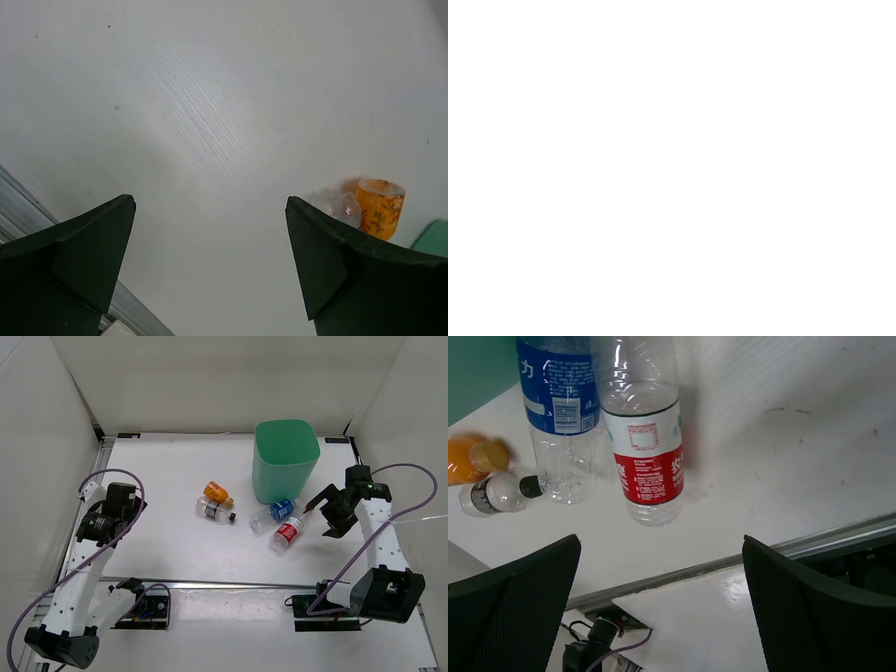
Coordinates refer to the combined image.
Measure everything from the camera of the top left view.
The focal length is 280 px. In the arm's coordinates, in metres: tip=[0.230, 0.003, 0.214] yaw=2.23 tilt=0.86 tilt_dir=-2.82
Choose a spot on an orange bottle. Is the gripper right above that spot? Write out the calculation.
Orange bottle: pixel (380, 206)
Going straight down, the gripper lands at: (155, 170)
Gap right in the picture ≈ 0.299 m
Gap up in the picture ≈ -0.053 m
Picture right, in the arm's axes = (cos(yaw), sin(yaw)) = (cos(2.23), sin(2.23)) = (-0.612, 0.790)
Picture up, in the arm's axes = (-sin(yaw), cos(yaw)) = (-0.790, -0.612)
Move = gap right · picture right + gap up · picture up = 0.299 · (-0.612, 0.790) + (-0.053) · (-0.790, -0.612) = (-0.141, 0.269) m
New position = tip + move = (0.230, 0.003) + (-0.141, 0.269) = (0.089, 0.272) m
Distance to move = √((-0.141)² + 0.269²) = 0.304 m
Lined up (within 0.02 m)? 0.304 ≥ 0.02, so no
